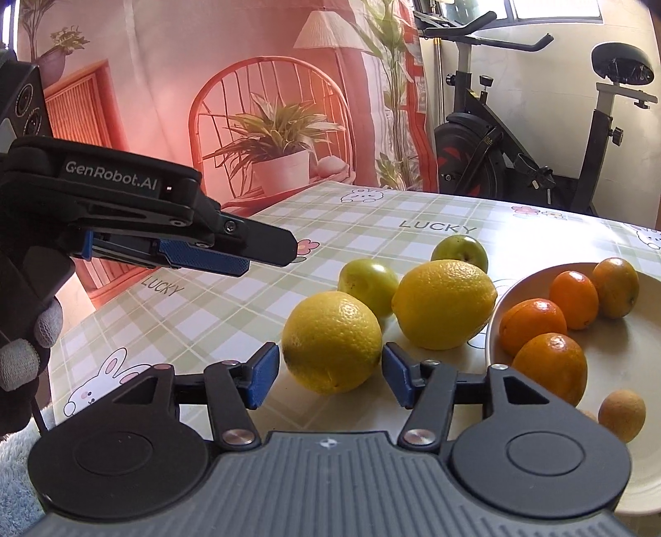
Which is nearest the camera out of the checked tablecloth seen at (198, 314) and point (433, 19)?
checked tablecloth seen at (198, 314)
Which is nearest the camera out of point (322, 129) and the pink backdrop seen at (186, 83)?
pink backdrop seen at (186, 83)
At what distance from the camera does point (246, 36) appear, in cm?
51.4
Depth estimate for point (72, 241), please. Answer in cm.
9.9
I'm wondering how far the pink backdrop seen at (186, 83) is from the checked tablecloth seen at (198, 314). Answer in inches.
19.9
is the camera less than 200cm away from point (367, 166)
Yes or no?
Yes.
